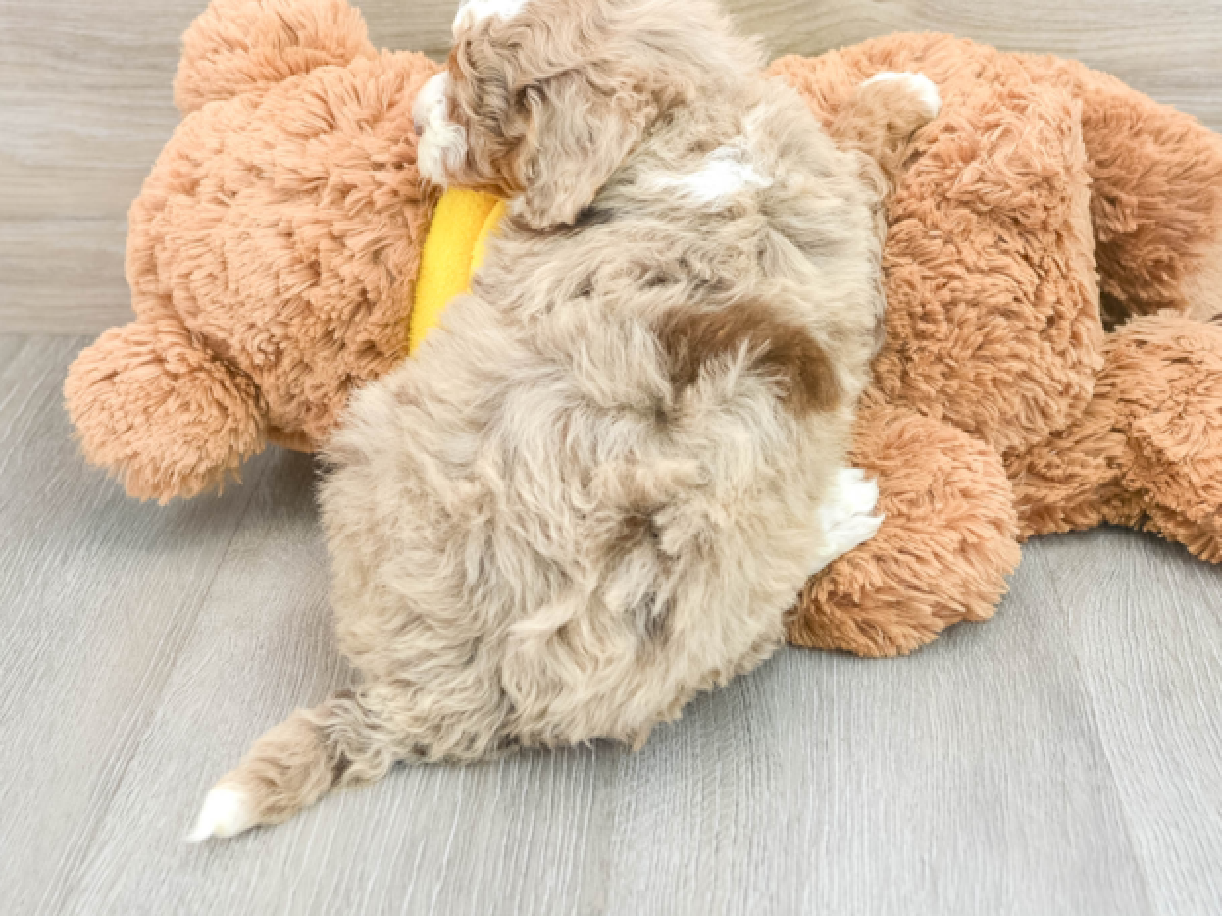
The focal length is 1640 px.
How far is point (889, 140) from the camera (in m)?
0.631
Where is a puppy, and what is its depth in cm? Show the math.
Pixel: (597, 391)
Opposite edges: (448, 760), (738, 38)
Size in the image = sqrt((738 - 448)**2 + (760 - 38)**2) = 778 px
Physical size ~ 26.1 cm
Depth = focal length * physical size / size in the image = 1640 * 26.1 / 778 = 55.0 cm
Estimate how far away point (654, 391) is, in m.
0.541
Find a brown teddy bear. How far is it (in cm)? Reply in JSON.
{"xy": [969, 369], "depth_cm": 63.4}
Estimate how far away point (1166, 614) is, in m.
0.637
